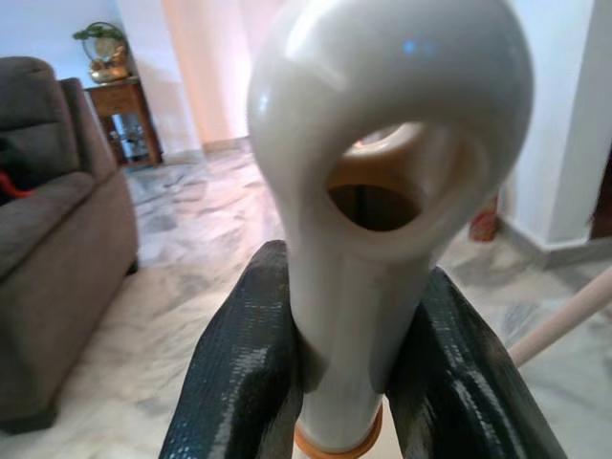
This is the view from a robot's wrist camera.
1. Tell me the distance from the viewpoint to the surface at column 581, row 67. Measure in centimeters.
about 102.6 centimeters
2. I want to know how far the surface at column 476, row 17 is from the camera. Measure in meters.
about 0.057 meters
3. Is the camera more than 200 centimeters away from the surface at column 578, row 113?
no
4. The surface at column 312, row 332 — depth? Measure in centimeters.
about 6.4 centimeters
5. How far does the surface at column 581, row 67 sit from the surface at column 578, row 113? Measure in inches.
about 4.7 inches
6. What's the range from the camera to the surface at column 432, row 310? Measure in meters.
about 0.071 meters
